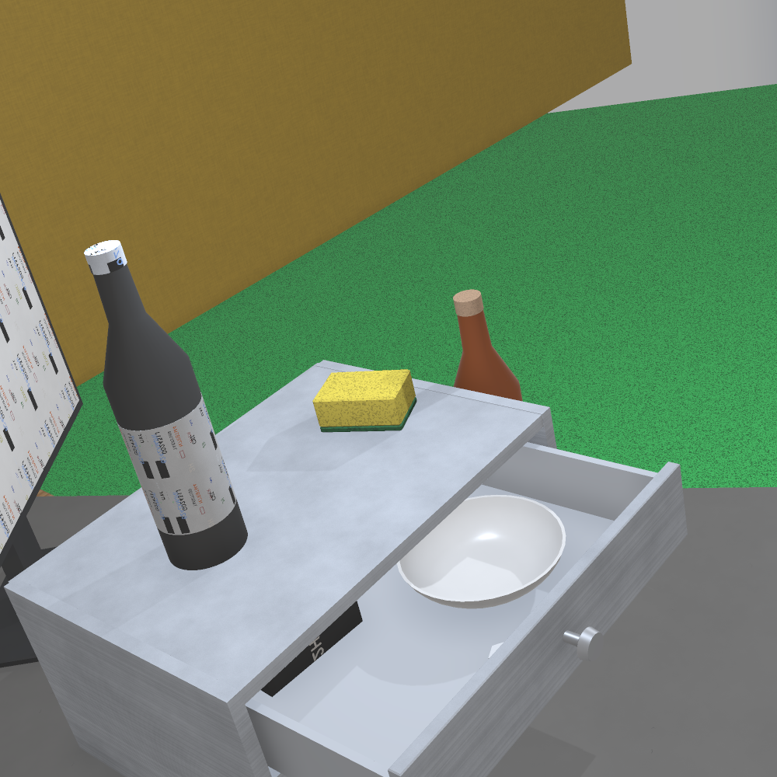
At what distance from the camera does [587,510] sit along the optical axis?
1.132 metres

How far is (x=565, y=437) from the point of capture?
2.919 m

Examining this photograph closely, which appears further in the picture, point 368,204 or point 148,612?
point 368,204

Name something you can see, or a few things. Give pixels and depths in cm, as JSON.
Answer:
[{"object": "bowl", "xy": [486, 552], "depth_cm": 110.7}, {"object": "sponge", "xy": [365, 401], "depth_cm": 115.4}]

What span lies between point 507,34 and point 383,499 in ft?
14.582

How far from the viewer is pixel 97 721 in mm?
1085

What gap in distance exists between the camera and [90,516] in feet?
5.126

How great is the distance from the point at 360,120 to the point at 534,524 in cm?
367.7

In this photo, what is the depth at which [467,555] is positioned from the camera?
43.68 inches

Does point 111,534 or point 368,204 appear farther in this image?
point 368,204

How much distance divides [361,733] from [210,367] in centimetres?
289.2

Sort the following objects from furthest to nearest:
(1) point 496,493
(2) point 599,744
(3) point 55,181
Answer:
(3) point 55,181, (1) point 496,493, (2) point 599,744

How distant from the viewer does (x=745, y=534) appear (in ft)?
4.049

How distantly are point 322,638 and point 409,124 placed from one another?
398.4 cm

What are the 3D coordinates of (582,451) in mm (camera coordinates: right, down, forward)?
(487, 157, 2849)

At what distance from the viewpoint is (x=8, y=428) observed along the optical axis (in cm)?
134.6

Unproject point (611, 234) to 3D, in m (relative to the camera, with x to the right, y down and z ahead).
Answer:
(0.786, -0.545, 4.005)

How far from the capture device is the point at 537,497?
3.841 feet
